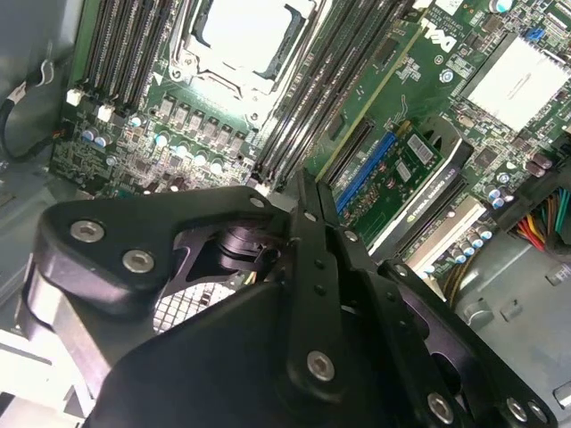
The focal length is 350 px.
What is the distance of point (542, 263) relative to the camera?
0.23 meters

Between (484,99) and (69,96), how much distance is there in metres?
0.26

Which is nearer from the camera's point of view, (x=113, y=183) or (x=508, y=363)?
(x=508, y=363)

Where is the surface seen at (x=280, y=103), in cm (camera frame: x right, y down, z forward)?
(-0.2, -7.1, 23.2)

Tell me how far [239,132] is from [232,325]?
0.615 ft

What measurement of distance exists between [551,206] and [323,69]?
0.575 ft

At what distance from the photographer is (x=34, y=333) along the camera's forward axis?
0.08 m

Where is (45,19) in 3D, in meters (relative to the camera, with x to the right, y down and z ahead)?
(-0.131, -0.106, 0.192)

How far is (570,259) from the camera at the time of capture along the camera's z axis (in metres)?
0.21

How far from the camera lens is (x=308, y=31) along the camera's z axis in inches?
8.15

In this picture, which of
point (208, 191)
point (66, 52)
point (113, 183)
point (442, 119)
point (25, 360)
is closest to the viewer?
point (208, 191)

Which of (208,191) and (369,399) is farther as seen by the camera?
(208,191)

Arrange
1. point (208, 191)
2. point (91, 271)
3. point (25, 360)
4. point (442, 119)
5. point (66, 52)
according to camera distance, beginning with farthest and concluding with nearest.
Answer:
point (66, 52), point (442, 119), point (25, 360), point (208, 191), point (91, 271)

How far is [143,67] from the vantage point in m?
0.22

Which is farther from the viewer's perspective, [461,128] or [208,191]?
[461,128]

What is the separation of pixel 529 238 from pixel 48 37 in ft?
1.07

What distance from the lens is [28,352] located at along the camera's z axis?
16.8 centimetres

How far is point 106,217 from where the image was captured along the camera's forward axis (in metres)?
0.08

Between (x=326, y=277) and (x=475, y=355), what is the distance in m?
0.05

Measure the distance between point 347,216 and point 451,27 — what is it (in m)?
0.13

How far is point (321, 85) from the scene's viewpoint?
22.4 cm

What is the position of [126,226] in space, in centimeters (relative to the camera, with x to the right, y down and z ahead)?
(-3.6, 0.4, 7.9)

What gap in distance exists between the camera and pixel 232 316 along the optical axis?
0.247 feet
